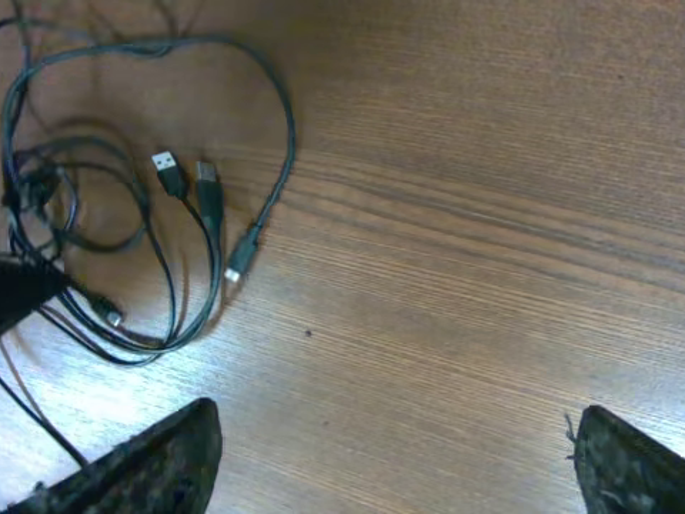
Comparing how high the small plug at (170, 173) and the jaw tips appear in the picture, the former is higher.
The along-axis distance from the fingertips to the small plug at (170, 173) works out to 9 inches.
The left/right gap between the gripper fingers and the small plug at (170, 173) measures 6 inches to the left.
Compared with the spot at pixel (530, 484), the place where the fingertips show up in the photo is higher.
